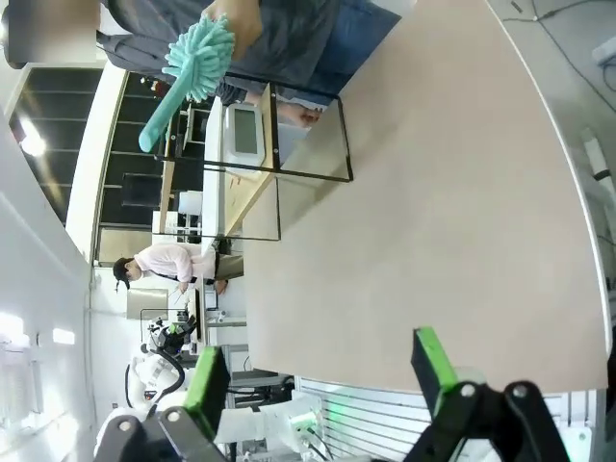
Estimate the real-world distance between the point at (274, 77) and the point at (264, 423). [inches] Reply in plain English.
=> The point at (264, 423) lies at a distance from the point at (274, 77) of about 36.9 inches.
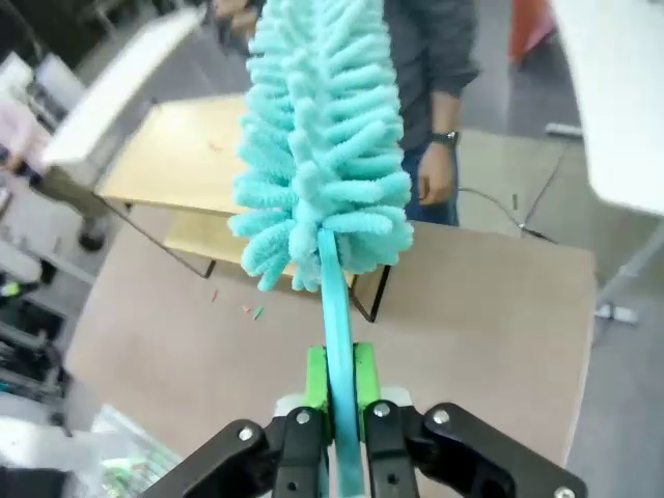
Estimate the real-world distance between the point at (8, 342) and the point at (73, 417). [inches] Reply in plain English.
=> The point at (73, 417) lies at a distance from the point at (8, 342) of about 20.8 inches.
